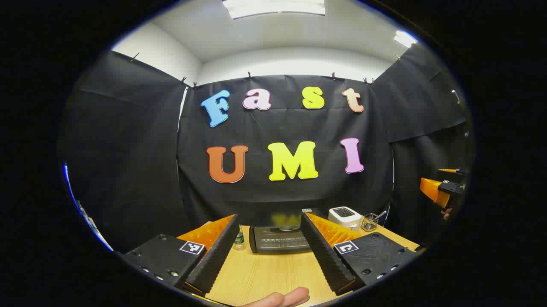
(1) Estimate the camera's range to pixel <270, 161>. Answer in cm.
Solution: It's about 91.8 centimetres away.
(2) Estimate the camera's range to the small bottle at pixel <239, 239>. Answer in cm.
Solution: It's about 47.0 centimetres away.
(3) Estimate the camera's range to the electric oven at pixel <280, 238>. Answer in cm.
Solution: It's about 44.2 centimetres away.
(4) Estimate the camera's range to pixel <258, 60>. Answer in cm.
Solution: It's about 110.9 centimetres away.
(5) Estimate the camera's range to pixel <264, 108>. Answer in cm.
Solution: It's about 97.8 centimetres away.
